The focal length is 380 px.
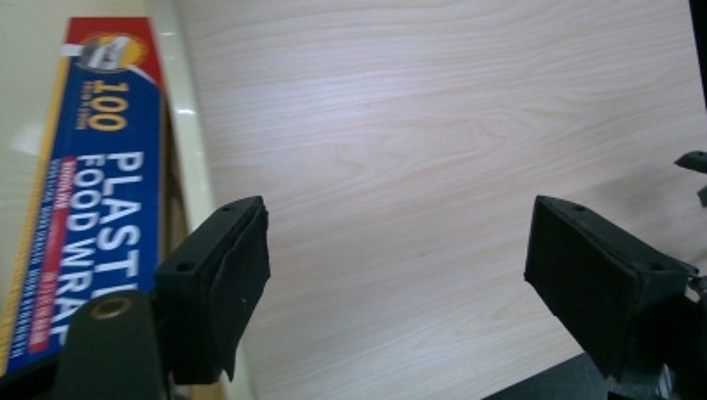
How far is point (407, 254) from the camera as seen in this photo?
330 millimetres

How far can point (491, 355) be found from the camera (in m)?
0.357

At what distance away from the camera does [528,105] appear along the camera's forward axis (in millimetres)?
365

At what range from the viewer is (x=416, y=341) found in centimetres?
33.4

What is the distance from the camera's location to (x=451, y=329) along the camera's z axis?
34.4 cm

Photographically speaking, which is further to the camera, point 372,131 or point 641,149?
point 641,149

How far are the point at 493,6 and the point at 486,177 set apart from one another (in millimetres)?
162

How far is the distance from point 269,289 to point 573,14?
0.399m

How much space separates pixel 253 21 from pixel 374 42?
3.91 inches

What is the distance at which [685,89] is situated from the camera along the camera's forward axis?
42.7cm

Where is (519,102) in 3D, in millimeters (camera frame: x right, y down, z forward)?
(161, -95, 362)

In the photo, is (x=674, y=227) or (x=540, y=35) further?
(x=674, y=227)

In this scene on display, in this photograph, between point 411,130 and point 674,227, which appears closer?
point 411,130

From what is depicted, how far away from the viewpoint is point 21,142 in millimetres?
249

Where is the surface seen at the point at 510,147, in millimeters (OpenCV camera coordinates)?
(151, -50, 359)

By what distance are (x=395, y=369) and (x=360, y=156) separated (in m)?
0.187

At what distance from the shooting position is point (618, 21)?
1.303 ft
